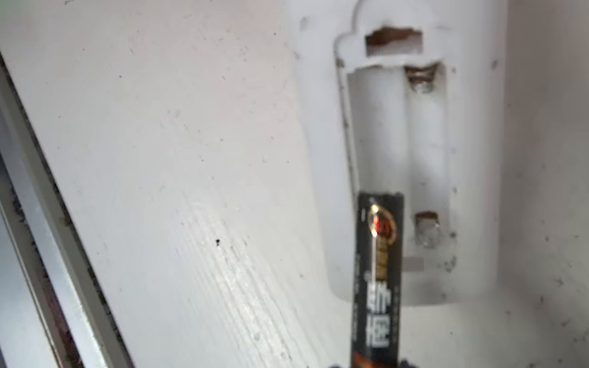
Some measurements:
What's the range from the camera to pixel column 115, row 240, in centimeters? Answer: 22.2 centimetres
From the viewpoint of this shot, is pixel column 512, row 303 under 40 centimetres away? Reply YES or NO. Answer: YES
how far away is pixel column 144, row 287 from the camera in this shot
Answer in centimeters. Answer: 21.4 centimetres
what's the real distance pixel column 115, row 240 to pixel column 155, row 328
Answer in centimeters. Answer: 4.2 centimetres
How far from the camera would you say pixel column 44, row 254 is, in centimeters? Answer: 23.2 centimetres
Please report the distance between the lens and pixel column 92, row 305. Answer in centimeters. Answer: 22.4 centimetres
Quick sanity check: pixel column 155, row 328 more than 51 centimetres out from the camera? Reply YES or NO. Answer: NO
